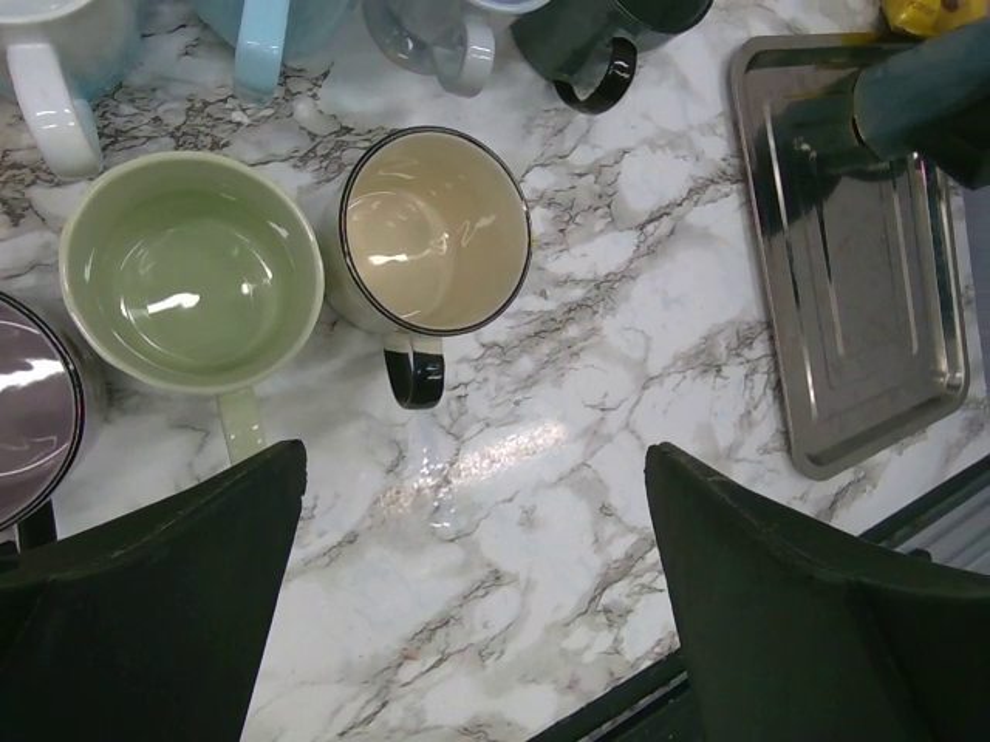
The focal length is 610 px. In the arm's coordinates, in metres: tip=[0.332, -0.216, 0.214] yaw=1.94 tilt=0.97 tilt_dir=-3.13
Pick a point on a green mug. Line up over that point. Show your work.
Green mug: at (191, 266)
Spot straight below the gripper: (321, 418)
Error right in the picture ≈ -0.063 m
Error up in the picture ≈ 0.076 m
Picture right, in the arm's axes = (cos(yaw), sin(yaw)) = (cos(1.94), sin(1.94)) = (-0.361, 0.933)
Picture up, in the arm's axes = (-sin(yaw), cos(yaw)) = (-0.933, -0.361)
Move = error right × picture right + error up × picture up = -0.063 × (-0.361, 0.933) + 0.076 × (-0.933, -0.361) = (-0.048, -0.086) m
Goal = tip + move = (0.332, -0.216) + (-0.048, -0.086) = (0.284, -0.302) m
Length of the move = √((-0.048)² + (-0.086)²) = 0.098 m
Lined up before moving (within 0.02 m)? 0.098 ≥ 0.02, so no
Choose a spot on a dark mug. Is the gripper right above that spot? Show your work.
Dark mug: at (579, 42)
Spot straight below the gripper: (321, 418)
Error right in the picture ≈ 0.125 m
Error up in the picture ≈ 0.205 m
Picture right, in the arm's axes = (cos(yaw), sin(yaw)) = (cos(1.94), sin(1.94)) = (-0.361, 0.933)
Picture up, in the arm's axes = (-sin(yaw), cos(yaw)) = (-0.933, -0.361)
Move = error right × picture right + error up × picture up = 0.125 × (-0.361, 0.933) + 0.205 × (-0.933, -0.361) = (-0.236, 0.043) m
Goal = tip + move = (0.332, -0.216) + (-0.236, 0.043) = (0.096, -0.173) m
Length of the move = √((-0.236)² + 0.043²) = 0.240 m
Lined up (within 0.02 m)? 0.240 ≥ 0.02, so no
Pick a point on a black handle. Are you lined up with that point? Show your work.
Black handle: at (413, 377)
Spot straight below the gripper: (321, 418)
Error right in the picture ≈ 0.026 m
Error up in the picture ≈ 0.021 m
Picture right, in the arm's axes = (cos(yaw), sin(yaw)) = (cos(1.94), sin(1.94)) = (-0.361, 0.933)
Picture up, in the arm's axes = (-sin(yaw), cos(yaw)) = (-0.933, -0.361)
Move = error right × picture right + error up × picture up = 0.026 × (-0.361, 0.933) + 0.021 × (-0.933, -0.361) = (-0.029, 0.017) m
Goal = tip + move = (0.332, -0.216) + (-0.029, 0.017) = (0.303, -0.199) m
Length of the move = √((-0.029)² + 0.017²) = 0.034 m
Lined up (within 0.02 m)? 0.034 ≥ 0.02, so no
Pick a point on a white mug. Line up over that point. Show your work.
White mug: at (70, 50)
Spot straight below the gripper: (321, 418)
Error right in the picture ≈ -0.101 m
Error up in the picture ≈ 0.137 m
Picture right, in the arm's axes = (cos(yaw), sin(yaw)) = (cos(1.94), sin(1.94)) = (-0.361, 0.933)
Picture up, in the arm's axes = (-sin(yaw), cos(yaw)) = (-0.933, -0.361)
Move = error right × picture right + error up × picture up = -0.101 × (-0.361, 0.933) + 0.137 × (-0.933, -0.361) = (-0.091, -0.144) m
Goal = tip + move = (0.332, -0.216) + (-0.091, -0.144) = (0.241, -0.360) m
Length of the move = √((-0.091)² + (-0.144)²) = 0.170 m
Lined up before moving (within 0.02 m)? 0.170 ≥ 0.02, so no
